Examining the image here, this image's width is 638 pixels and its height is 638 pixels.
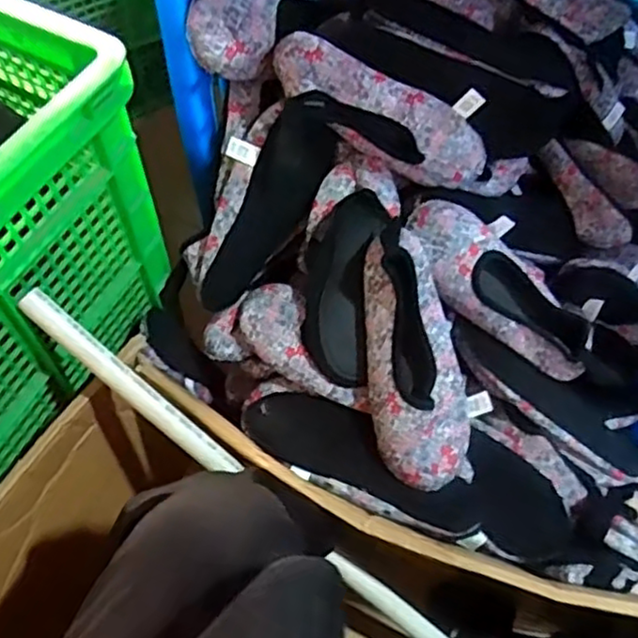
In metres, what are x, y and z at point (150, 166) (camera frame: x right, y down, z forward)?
(-0.322, -0.291, 1.338)

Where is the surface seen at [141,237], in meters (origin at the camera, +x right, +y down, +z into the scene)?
(-0.192, -0.088, 0.753)

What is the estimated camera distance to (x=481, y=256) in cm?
73.1

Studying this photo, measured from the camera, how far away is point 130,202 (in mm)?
705

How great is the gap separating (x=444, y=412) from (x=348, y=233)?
0.22 m

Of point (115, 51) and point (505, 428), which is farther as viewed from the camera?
point (505, 428)

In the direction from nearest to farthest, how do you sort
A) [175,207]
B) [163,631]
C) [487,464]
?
[163,631], [487,464], [175,207]

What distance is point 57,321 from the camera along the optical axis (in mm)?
608

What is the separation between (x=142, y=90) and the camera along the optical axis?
1254mm

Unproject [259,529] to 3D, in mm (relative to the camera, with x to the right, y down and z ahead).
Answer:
(-39, 140, 456)

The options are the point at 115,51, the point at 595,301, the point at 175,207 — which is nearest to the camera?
the point at 115,51

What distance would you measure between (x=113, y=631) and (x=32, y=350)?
336 mm

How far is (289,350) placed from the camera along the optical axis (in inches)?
29.75

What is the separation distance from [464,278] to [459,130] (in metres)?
0.17

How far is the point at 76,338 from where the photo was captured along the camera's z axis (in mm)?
614

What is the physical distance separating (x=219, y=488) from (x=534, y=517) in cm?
41.4

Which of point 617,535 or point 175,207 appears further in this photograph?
point 175,207

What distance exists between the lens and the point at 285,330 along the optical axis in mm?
762

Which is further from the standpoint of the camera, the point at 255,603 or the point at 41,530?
the point at 41,530

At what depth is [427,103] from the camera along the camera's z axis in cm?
75.7

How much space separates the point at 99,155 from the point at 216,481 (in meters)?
0.32

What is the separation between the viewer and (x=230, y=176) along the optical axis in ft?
2.55

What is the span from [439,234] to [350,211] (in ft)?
0.33
